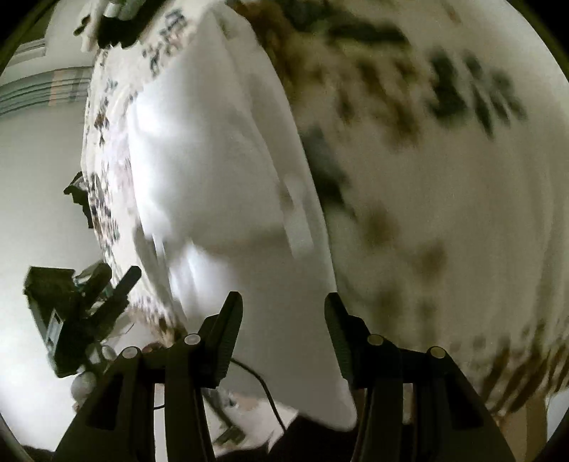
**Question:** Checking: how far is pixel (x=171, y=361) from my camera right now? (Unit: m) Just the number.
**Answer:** 0.063

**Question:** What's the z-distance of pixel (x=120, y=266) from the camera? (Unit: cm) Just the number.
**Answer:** 35.2

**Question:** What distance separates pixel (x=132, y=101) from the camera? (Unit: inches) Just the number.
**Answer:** 7.0

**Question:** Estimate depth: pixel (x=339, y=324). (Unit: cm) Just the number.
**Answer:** 8.8

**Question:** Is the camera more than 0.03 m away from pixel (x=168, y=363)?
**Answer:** yes

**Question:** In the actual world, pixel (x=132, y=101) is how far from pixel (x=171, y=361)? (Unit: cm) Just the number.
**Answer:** 27.6

